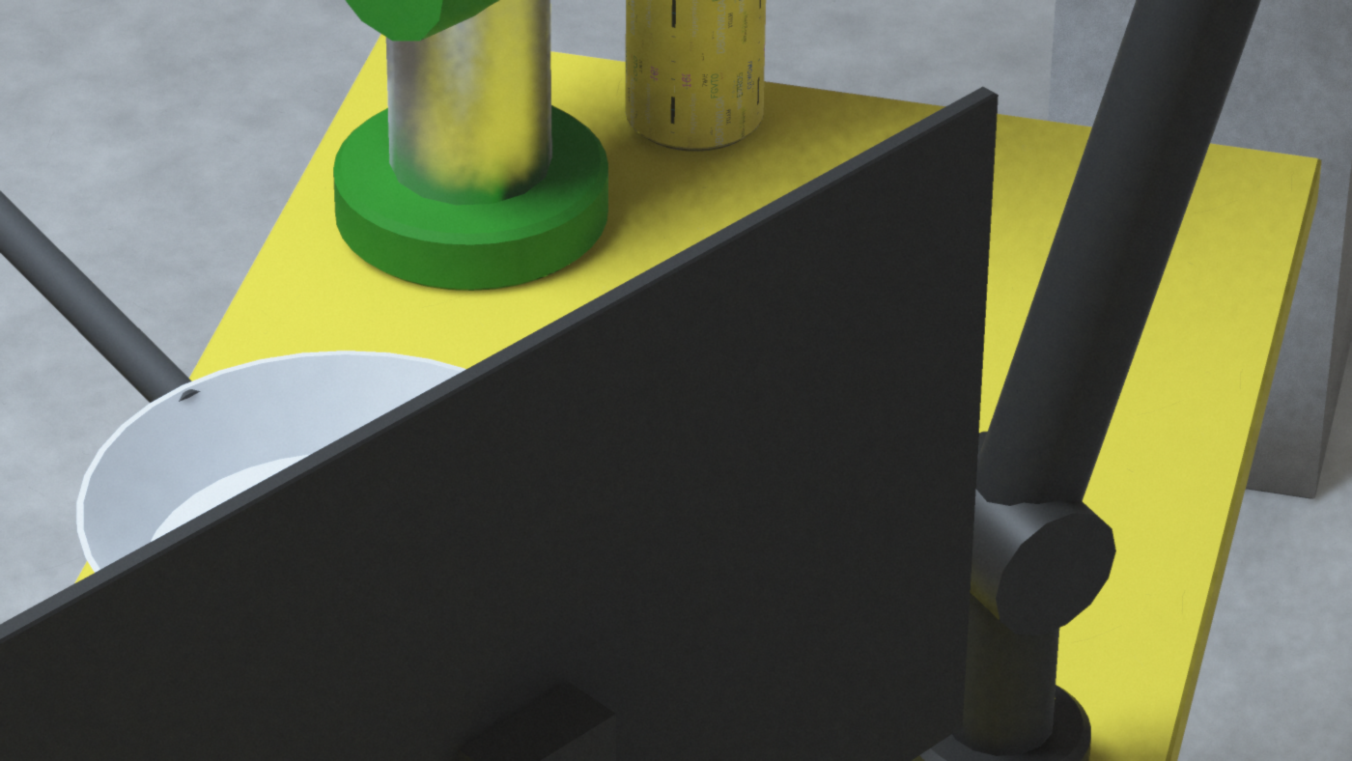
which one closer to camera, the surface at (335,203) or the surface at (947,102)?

surface at (335,203)

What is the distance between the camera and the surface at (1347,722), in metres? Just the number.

3.40

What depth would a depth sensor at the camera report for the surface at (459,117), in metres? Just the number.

2.45

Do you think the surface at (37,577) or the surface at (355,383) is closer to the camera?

surface at (355,383)

